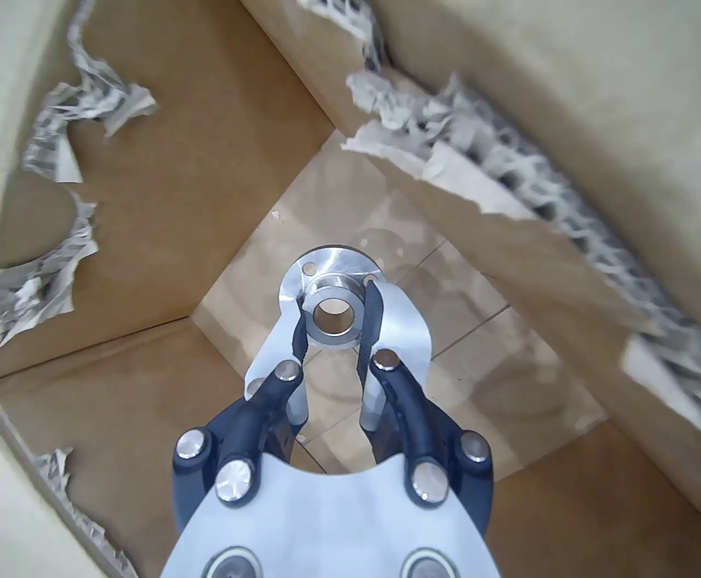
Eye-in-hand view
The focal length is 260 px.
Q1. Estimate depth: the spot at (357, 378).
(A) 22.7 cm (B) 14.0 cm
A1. A

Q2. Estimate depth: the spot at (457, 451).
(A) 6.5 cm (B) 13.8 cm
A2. A

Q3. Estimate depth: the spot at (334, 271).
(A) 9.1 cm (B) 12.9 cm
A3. B

